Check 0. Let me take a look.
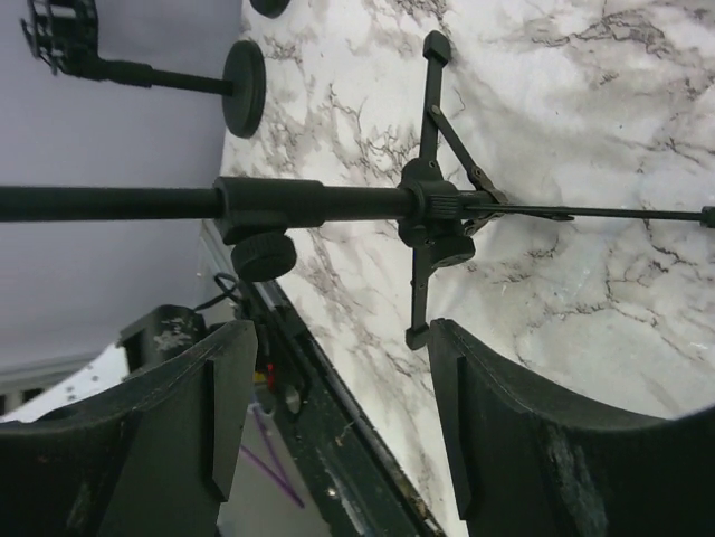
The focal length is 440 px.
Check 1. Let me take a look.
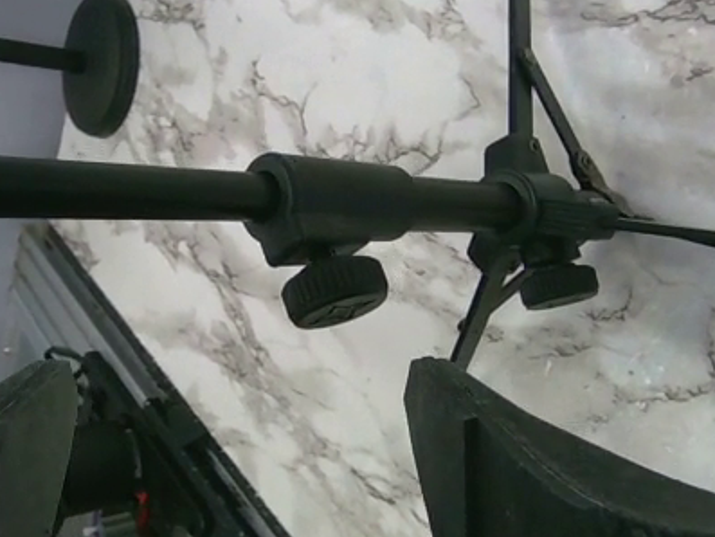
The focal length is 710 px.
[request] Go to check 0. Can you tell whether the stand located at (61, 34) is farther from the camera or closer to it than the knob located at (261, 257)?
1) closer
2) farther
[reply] 2
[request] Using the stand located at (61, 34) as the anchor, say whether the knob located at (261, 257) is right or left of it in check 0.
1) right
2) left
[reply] 1
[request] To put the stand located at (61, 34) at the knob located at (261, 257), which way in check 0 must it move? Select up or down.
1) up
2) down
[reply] 2
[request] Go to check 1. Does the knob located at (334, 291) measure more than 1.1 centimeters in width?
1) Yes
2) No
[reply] 1
